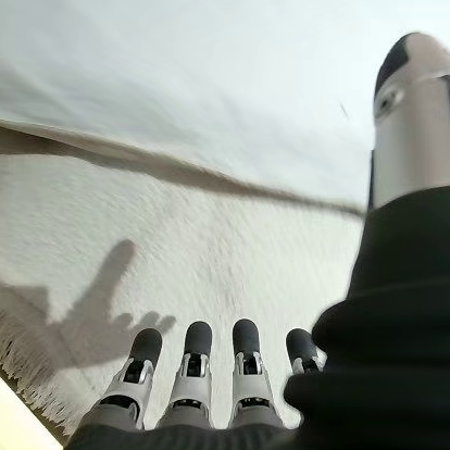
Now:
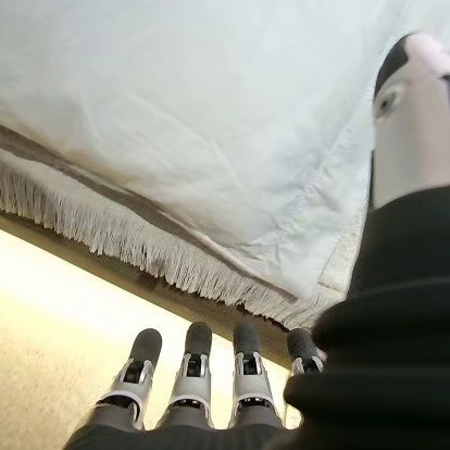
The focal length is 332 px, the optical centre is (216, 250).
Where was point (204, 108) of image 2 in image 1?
[85, 264]
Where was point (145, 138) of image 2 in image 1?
[26, 266]
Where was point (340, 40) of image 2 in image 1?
[214, 259]
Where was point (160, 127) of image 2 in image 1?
[42, 264]
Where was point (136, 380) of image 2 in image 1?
on the gripper
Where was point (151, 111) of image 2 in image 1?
[41, 248]
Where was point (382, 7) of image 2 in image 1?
[256, 247]
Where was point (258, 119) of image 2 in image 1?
[126, 291]
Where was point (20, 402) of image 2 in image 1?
out of view
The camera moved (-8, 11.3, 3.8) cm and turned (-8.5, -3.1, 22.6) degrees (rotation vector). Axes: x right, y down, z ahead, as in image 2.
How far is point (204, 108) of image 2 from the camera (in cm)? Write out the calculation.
In image 1: (85, 264)
Lens distortion: small
Without the rotation = (85, 264) rotated by (8.5, 3.1, -22.6) degrees = (111, 261)
Parallax in y = 261 - 108 = 153 px
Pixels from centre = 261 - 250 = 11 px
Depth = (focal length · move down - pixels from centre · move ahead) / parallax = (332 · 11.3 - 11 · 3.8) / 153 = (3751.6 - 41.8) / 153 = 3709.8 / 153 = 24.2 cm
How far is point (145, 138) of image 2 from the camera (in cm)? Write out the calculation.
In image 1: (26, 266)
Lens distortion: small
Without the rotation = (26, 266) rotated by (8.5, 3.1, -22.6) degrees = (61, 284)
Parallax in y = 284 - 138 = 146 px
Pixels from centre = 284 - 250 = 34 px
Depth = (focal length · move down - pixels from centre · move ahead) / parallax = (332 · 11.3 - 34 · 3.8) / 146 = (3751.6 - 129.2) / 146 = 3622.4 / 146 = 24.8 cm
